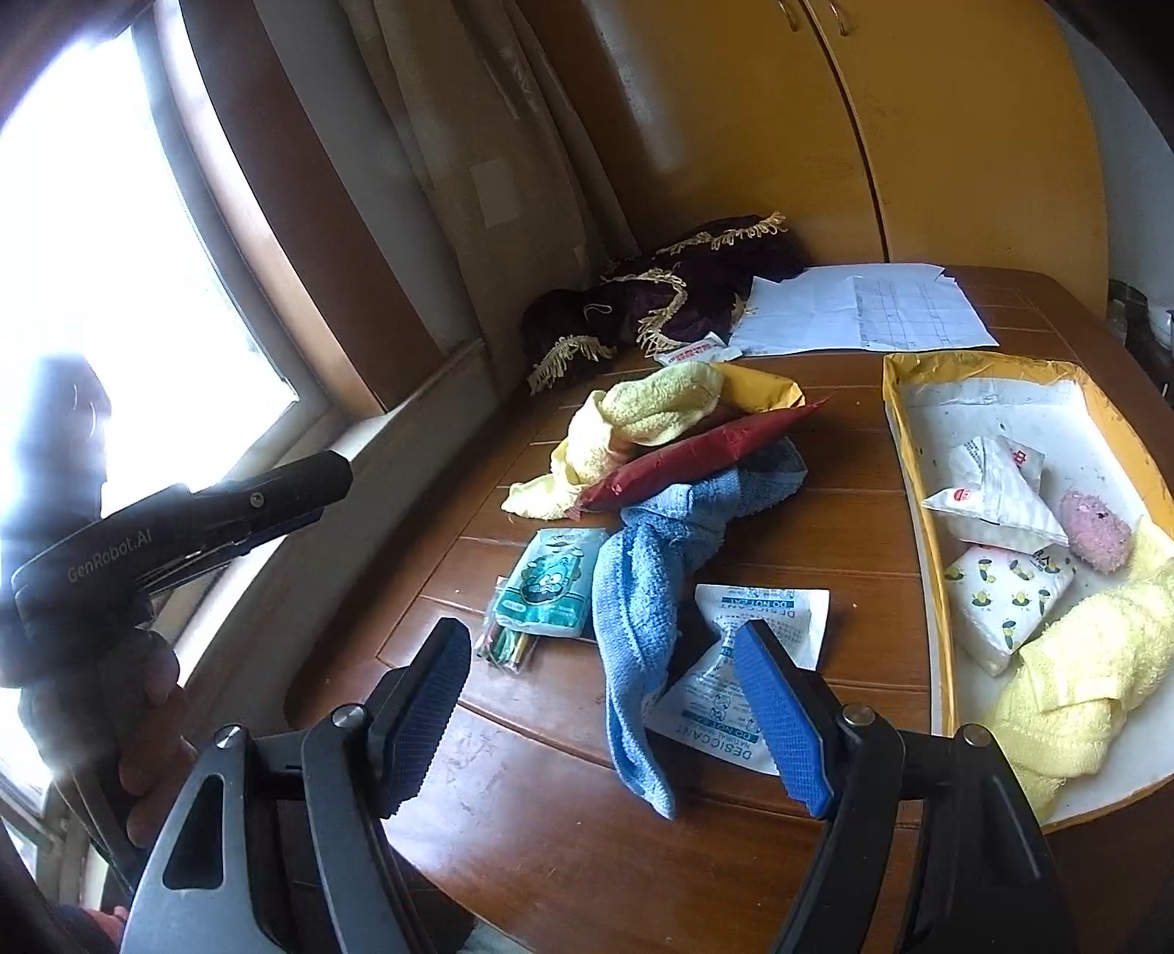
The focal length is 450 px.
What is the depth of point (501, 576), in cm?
32.2
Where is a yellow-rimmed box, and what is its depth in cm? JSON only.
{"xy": [905, 455], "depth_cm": 19.7}
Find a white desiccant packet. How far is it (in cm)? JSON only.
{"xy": [713, 697], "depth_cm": 18.2}
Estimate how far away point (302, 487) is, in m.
0.127
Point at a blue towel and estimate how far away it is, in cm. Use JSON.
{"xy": [632, 616], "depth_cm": 20.5}
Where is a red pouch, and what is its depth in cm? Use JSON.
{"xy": [704, 455], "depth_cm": 24.5}
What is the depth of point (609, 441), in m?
0.275
